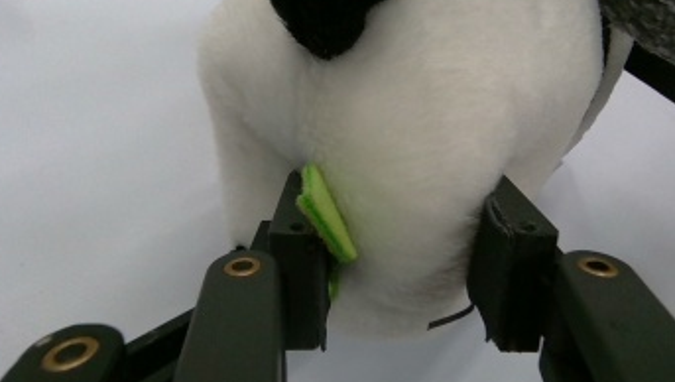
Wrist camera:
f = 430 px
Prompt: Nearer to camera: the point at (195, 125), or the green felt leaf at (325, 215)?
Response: It's the green felt leaf at (325, 215).

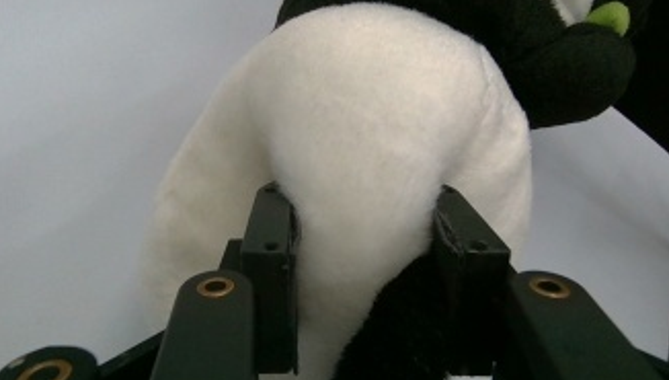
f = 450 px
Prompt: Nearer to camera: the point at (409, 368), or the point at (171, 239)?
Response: It's the point at (409, 368).

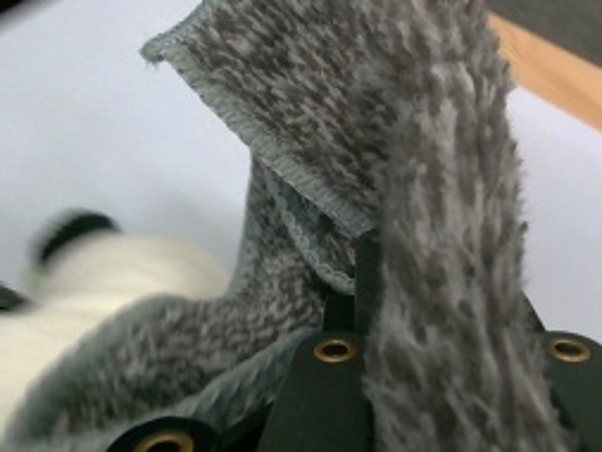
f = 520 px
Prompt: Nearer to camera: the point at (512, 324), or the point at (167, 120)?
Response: It's the point at (512, 324).

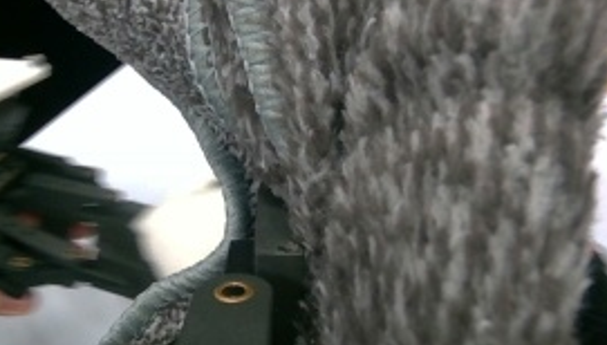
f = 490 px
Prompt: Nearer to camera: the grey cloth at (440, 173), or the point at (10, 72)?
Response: It's the grey cloth at (440, 173).

